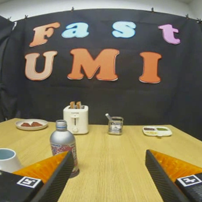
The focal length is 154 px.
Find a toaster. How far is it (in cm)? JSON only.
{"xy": [76, 119], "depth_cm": 66.2}
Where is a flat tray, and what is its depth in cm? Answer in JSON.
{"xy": [157, 131], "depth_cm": 73.3}
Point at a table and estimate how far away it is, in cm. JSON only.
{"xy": [110, 176], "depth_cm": 29.9}
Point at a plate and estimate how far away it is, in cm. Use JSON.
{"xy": [31, 124], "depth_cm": 74.9}
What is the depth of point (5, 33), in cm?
92.4
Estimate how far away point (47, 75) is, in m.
1.033
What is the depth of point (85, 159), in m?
0.403
